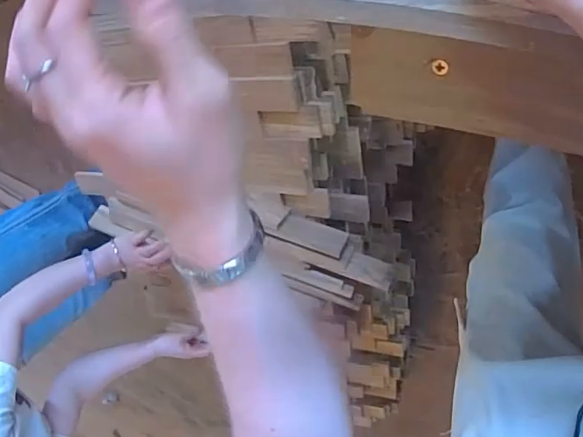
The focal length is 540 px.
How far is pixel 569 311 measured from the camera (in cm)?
58.1

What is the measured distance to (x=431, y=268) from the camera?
1.333 metres

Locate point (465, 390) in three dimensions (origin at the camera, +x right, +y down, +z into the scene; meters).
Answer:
(0.186, 0.184, 0.536)

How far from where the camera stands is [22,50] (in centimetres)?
20.8

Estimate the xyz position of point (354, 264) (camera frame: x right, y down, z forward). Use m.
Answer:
(0.091, 0.066, 0.769)

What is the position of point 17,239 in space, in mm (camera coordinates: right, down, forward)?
(-556, 38, 988)

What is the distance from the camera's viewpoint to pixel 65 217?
1067mm

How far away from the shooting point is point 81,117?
20.6 cm

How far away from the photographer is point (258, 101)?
710 millimetres

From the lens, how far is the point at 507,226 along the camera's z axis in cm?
69.3

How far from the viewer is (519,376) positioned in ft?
1.633

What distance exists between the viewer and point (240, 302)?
10.90 inches
